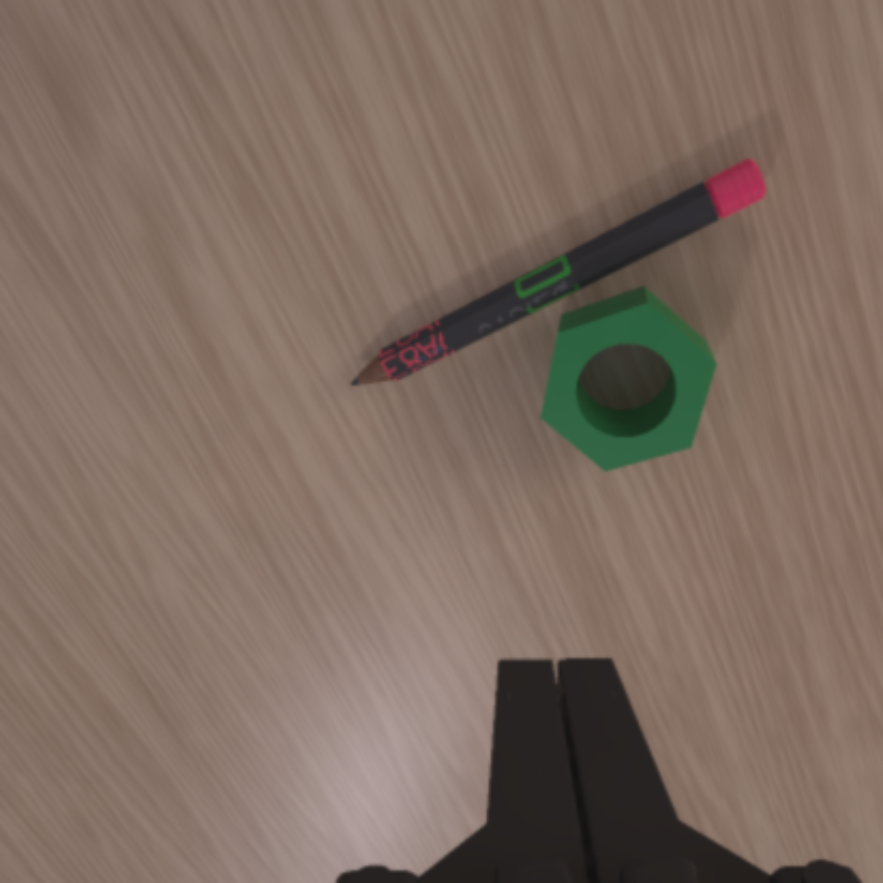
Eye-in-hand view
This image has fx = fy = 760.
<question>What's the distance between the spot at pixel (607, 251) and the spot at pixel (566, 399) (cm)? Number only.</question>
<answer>3.7</answer>
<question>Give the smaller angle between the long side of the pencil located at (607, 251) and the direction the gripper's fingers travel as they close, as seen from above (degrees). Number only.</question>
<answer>28</answer>
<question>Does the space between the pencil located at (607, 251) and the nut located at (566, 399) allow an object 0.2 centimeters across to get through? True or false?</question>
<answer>true</answer>
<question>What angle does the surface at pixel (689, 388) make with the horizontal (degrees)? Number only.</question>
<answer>1</answer>
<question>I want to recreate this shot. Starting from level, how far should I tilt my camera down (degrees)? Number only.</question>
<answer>65</answer>
